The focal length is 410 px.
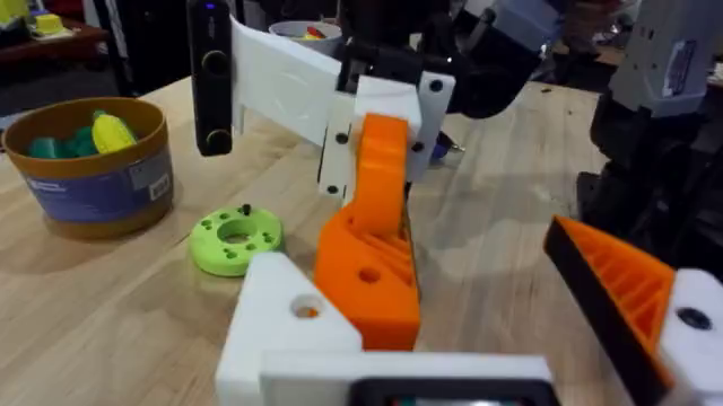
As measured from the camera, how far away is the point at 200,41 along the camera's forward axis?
289 millimetres

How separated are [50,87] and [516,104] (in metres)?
3.334

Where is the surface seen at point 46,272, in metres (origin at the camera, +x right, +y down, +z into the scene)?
(-0.281, 0.059, 0.371)

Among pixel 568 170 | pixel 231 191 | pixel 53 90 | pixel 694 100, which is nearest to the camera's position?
pixel 694 100

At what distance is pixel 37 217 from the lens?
17.04 inches

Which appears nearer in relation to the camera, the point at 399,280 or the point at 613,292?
the point at 399,280

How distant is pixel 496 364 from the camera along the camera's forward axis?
0.105 meters

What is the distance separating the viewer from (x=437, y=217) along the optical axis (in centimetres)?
47.5

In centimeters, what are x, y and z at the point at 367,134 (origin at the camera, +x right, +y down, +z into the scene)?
(0.4, -3.1, 17.7)

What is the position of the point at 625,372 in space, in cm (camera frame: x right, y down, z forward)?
(10.6, 6.6, 16.4)

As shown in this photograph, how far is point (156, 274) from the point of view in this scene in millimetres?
378

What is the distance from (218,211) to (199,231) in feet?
0.110

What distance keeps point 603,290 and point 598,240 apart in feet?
0.074

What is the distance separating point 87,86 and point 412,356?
3.594 meters

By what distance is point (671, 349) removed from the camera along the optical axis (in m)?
0.127

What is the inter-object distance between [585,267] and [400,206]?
0.302 ft

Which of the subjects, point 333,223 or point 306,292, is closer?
point 306,292

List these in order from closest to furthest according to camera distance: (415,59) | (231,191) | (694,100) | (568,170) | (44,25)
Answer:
(415,59)
(694,100)
(231,191)
(568,170)
(44,25)

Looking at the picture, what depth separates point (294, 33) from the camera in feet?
2.887

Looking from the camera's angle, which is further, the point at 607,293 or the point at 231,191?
the point at 231,191

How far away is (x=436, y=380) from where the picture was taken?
103mm

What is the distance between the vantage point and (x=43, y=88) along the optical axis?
2.883m

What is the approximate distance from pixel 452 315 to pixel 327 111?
20.9cm
